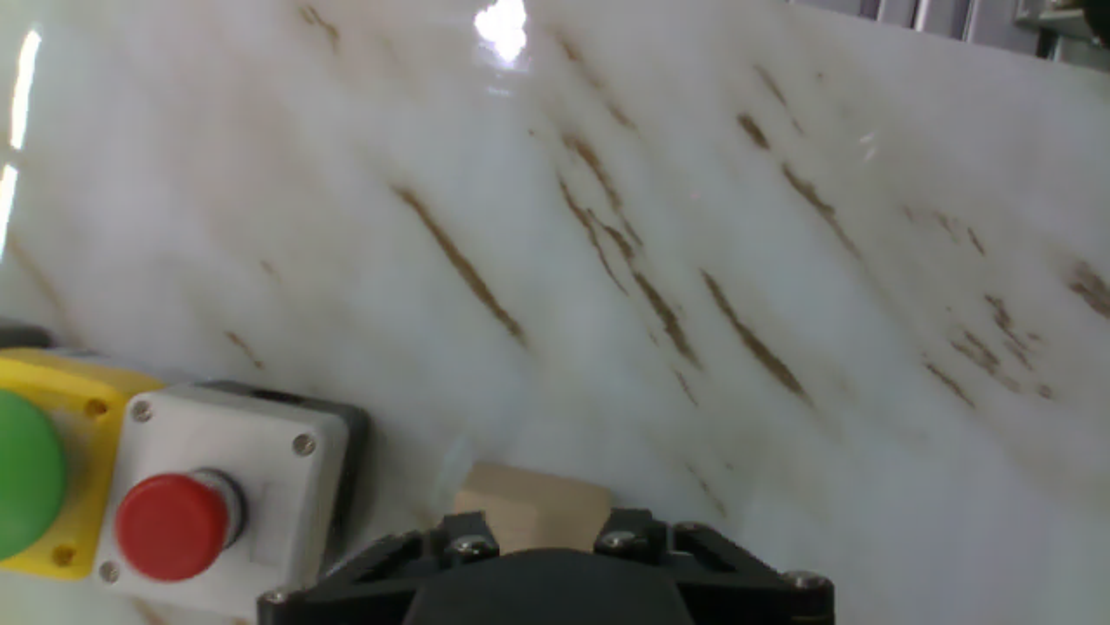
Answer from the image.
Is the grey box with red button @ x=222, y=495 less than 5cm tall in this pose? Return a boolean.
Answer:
false
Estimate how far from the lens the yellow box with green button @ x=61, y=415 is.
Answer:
27.2cm
